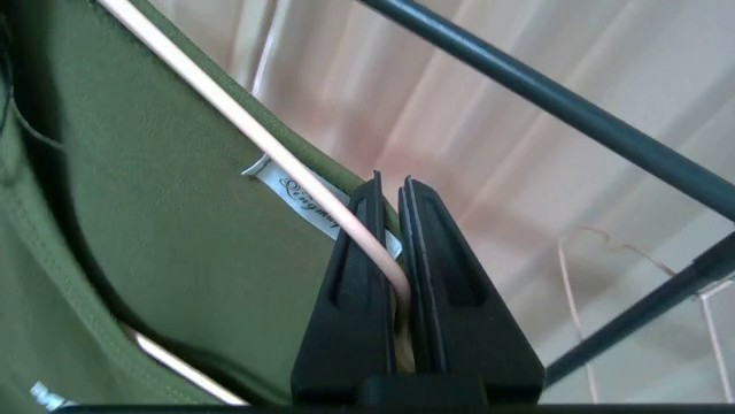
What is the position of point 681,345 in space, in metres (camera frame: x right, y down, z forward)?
(0.567, 0.248, 0.663)

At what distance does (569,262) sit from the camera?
64.0 cm

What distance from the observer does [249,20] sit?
583 millimetres

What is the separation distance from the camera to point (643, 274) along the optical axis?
24.02 inches

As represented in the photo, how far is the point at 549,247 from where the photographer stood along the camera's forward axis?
63.3cm

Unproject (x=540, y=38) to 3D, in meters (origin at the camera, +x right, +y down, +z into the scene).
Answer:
(0.222, -0.215, 0.472)

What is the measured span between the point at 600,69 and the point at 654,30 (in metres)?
0.063

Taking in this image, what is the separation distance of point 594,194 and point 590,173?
3.8 cm

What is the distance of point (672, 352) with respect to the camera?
67.7 centimetres

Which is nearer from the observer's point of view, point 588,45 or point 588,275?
point 588,45

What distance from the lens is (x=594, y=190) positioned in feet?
1.815

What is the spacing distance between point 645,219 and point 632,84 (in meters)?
0.215

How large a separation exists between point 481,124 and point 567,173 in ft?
0.481

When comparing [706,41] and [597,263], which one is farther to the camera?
[597,263]

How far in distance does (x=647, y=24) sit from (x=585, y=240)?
0.325m

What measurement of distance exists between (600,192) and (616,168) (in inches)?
1.70

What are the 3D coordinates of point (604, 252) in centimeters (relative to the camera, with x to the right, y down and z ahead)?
(39.2, 7.4, 60.9)

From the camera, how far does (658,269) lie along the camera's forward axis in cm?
59.7

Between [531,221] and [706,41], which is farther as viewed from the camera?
[531,221]

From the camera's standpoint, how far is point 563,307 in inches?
27.30

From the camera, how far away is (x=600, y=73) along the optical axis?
0.468 meters
